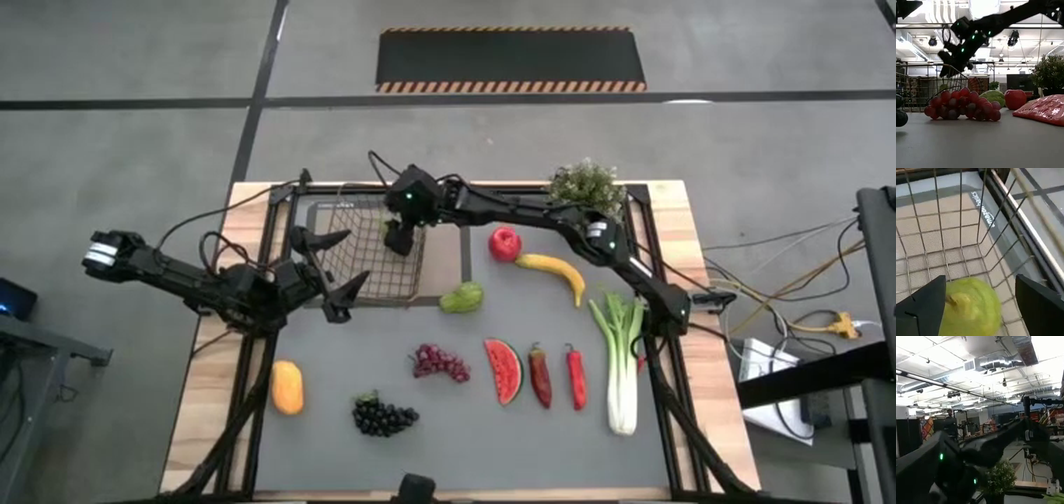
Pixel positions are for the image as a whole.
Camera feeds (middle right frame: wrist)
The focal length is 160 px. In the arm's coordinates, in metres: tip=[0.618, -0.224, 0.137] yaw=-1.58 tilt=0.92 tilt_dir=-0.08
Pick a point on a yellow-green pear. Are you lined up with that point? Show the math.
Yellow-green pear: at (969, 312)
Going straight down, the gripper lands at: (975, 303)
Error right in the image ≈ -0.005 m
Error up in the image ≈ -0.008 m
Image right, in the arm's axes = (cos(yaw), sin(yaw)) = (cos(-1.58), sin(-1.58)) = (-0.009, -1.000)
Image up, in the arm's axes = (-sin(yaw), cos(yaw)) = (1.000, -0.009)
Move = error right * image right + error up * image up = -0.005 * (-0.009, -1.000) + (-0.008) * (1.000, -0.009) = (-0.008, 0.005) m
New position = tip + move = (0.618, -0.224) + (-0.008, 0.005) = (0.610, -0.219) m
Distance to move = sqrt((-0.008)^2 + 0.005^2) = 0.009 m
Lined up (within 0.02 m)? 0.009 < 0.02, so yes
